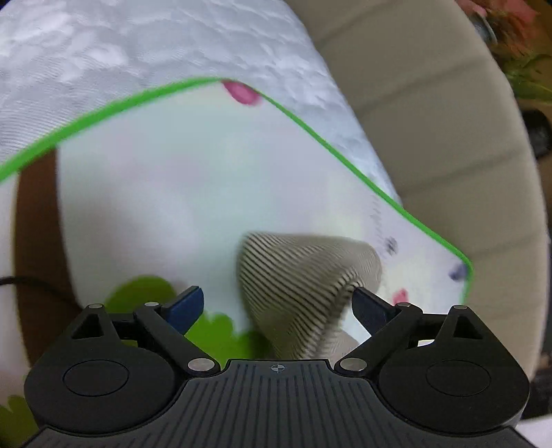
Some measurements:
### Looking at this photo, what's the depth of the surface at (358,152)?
That's 41.4 centimeters.

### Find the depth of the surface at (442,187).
About 43.5 centimeters.

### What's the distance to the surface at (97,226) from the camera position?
The camera is 13.6 centimeters from the surface at (97,226).

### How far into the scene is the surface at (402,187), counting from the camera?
The surface at (402,187) sits about 48.3 centimeters away.

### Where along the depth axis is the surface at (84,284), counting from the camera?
Close to 12.4 centimeters.

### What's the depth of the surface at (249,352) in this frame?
Estimated at 19.5 centimeters.

